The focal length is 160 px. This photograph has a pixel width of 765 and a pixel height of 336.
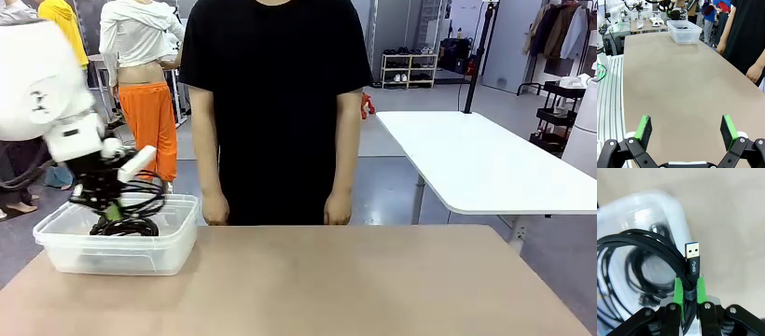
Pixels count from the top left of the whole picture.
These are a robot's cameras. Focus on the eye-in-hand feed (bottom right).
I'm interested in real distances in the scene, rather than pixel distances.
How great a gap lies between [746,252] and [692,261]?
230 mm

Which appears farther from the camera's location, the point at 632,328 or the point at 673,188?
the point at 673,188

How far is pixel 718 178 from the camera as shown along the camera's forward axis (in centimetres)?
27.6

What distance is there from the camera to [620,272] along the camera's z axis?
14.59 inches

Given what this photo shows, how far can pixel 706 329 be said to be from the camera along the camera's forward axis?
0.275 feet

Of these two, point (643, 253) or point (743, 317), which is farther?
point (643, 253)

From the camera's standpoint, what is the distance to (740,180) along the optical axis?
26.4 centimetres

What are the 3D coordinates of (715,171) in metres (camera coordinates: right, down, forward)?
(0.066, -0.155, 0.271)

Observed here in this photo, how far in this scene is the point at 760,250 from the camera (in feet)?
1.013

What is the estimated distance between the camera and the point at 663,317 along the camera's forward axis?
0.100 meters

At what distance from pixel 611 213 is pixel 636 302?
24.7 cm

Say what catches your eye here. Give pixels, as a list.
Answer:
- coiled cable (634, 259)

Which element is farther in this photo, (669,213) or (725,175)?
(725,175)

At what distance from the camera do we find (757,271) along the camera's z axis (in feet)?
1.082

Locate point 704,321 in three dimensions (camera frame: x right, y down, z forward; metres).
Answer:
(0.014, 0.043, 0.090)

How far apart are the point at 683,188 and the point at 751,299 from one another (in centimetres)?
31.6

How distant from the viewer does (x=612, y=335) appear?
0.081 meters

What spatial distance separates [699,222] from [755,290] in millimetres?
215
